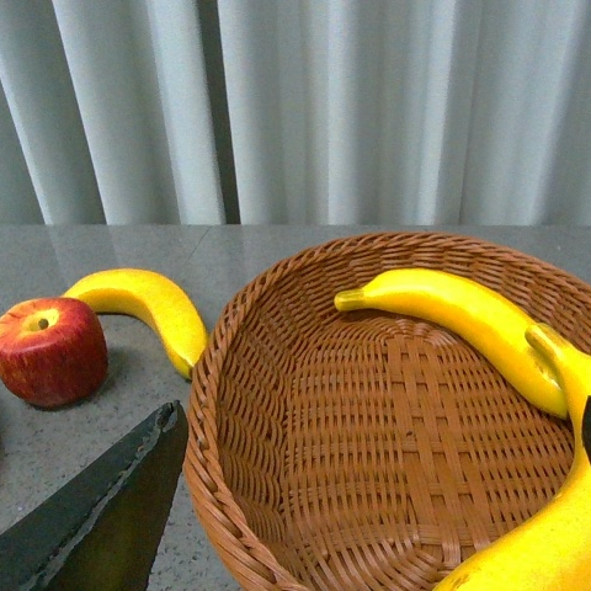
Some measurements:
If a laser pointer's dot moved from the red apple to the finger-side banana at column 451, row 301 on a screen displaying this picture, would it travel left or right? right
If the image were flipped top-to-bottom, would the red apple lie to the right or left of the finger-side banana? left
